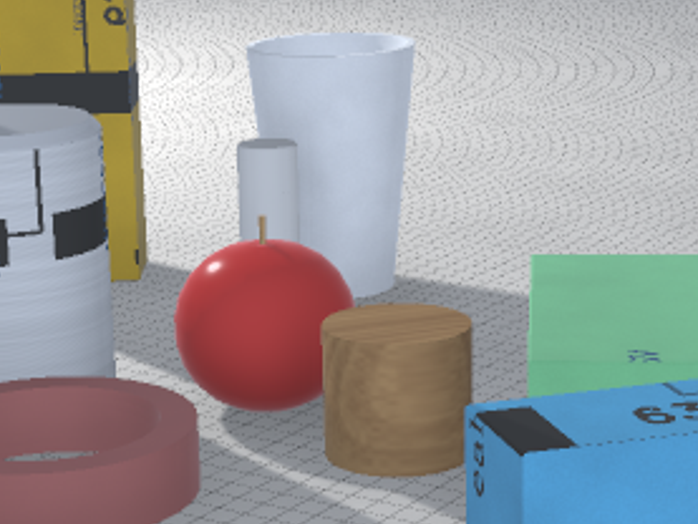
### Determine whether the can @ (6, 245) is positioned at a distance of less than 1.4 meters from the camera. Write 1 for yes and 0 for no.
1

### Measure the cup @ (341, 139) to the can @ (6, 245), straight line. Tell me briefly.
Approximately 0.210 meters.

### Is it pixel (119, 482) or pixel (142, 293) that's closer to the camera? Answer in a sentence.
That's pixel (119, 482).

### Check which of pixel (49, 507) and the cup @ (341, 139) is farther from the camera. Answer in a sentence.
It would be the cup @ (341, 139).

